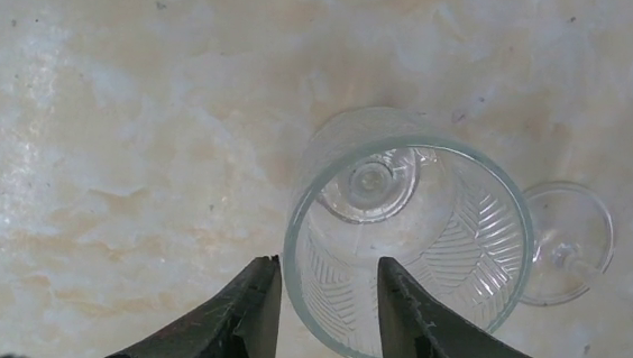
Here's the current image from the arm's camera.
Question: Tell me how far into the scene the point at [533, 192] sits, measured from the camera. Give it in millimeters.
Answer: 243

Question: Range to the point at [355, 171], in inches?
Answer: 9.3

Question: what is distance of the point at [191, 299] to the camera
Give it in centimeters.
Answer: 25.2

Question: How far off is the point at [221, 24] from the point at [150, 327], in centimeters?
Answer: 15.7

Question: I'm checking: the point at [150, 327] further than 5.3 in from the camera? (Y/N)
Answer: Y.

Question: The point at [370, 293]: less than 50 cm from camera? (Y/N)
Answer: Y.

